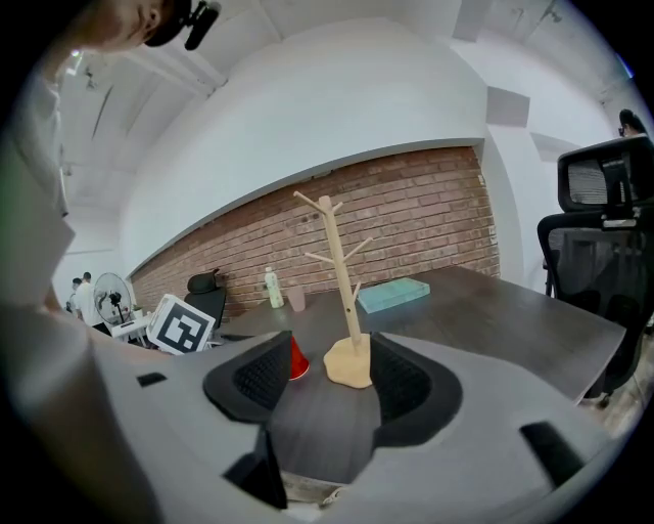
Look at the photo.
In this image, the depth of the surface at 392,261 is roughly 81 cm.
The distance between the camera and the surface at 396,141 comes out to 61 cm.
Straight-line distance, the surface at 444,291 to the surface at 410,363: 58 cm.
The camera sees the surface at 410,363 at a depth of 6 cm.
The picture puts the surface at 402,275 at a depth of 80 cm.
